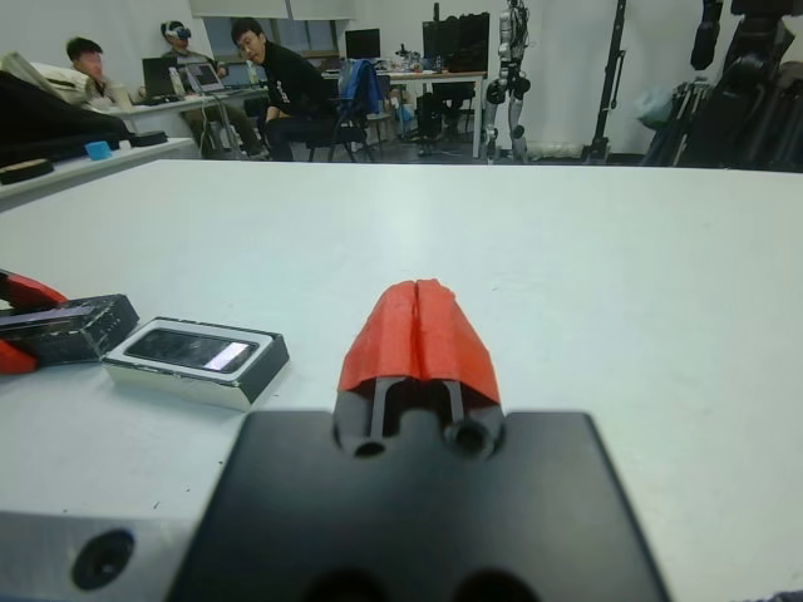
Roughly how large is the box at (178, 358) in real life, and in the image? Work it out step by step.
Real size ~ 10.7 cm
Edges: (114, 349), (276, 374)
Size in the image = sqrt((276 - 114)**2 + (374 - 349)**2) = 164 px
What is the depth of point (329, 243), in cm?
41.6
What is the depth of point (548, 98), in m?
3.21
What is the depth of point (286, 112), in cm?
297.3
